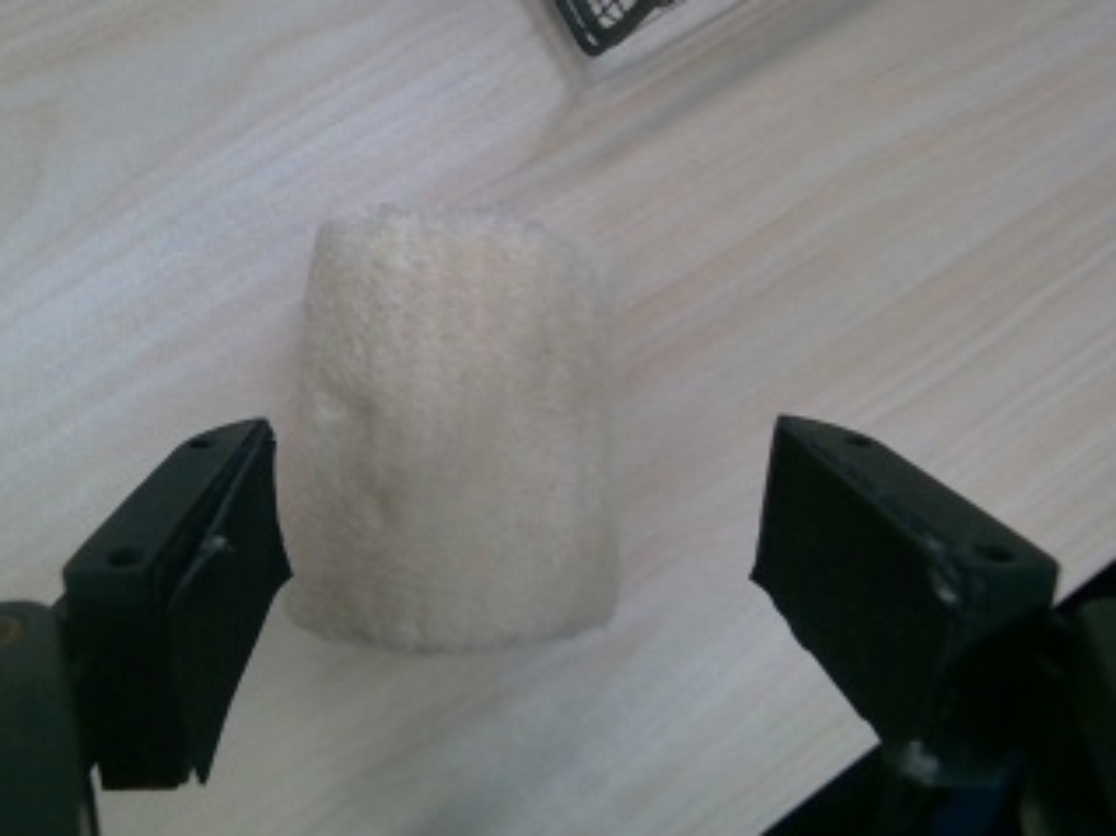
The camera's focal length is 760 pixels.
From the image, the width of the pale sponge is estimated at 5.9 cm.
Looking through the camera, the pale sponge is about 12.7 cm away.
